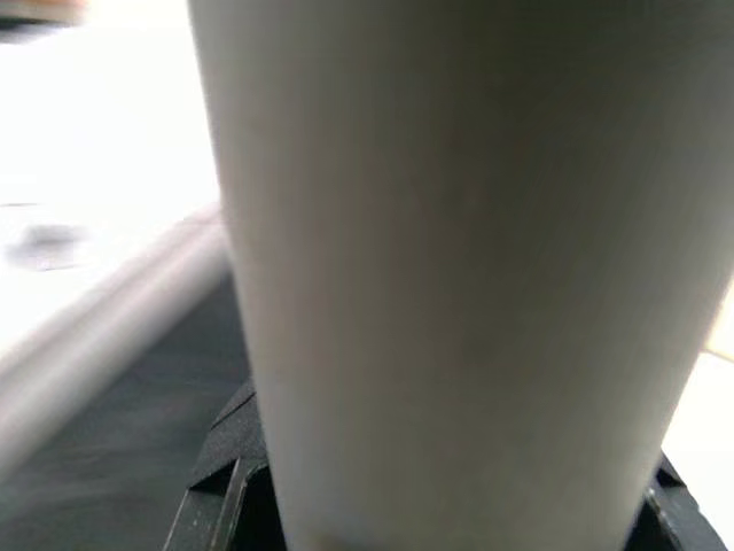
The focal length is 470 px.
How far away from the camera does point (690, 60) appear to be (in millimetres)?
35

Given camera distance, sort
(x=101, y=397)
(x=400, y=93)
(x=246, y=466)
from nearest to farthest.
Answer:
(x=400, y=93) → (x=246, y=466) → (x=101, y=397)

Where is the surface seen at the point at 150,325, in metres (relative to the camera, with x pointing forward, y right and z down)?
(0.309, -0.144, 0.037)

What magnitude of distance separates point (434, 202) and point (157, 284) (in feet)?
1.153

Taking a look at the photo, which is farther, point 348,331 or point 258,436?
point 258,436

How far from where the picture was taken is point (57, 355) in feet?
0.951

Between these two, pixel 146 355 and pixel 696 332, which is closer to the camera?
pixel 696 332

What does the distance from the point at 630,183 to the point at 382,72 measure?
2.2 centimetres

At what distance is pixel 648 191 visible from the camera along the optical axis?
0.039m

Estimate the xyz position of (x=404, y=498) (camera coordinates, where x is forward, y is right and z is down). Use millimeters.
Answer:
(56, 5, 28)

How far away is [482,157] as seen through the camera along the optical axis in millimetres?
37

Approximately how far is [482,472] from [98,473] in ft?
0.755

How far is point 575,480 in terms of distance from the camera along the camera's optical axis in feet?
0.179

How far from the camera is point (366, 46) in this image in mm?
35

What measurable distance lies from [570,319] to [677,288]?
0.036 feet

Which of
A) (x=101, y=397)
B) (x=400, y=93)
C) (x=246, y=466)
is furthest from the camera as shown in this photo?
(x=101, y=397)

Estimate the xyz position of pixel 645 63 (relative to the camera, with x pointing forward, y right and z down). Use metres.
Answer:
(0.035, 0.021, -0.015)

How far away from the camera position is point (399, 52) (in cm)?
3.5

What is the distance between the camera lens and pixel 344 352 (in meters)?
0.048

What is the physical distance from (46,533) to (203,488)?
193mm

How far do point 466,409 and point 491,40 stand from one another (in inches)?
1.34

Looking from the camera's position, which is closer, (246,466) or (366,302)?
(366,302)

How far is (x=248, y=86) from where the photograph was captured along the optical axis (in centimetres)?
4.0
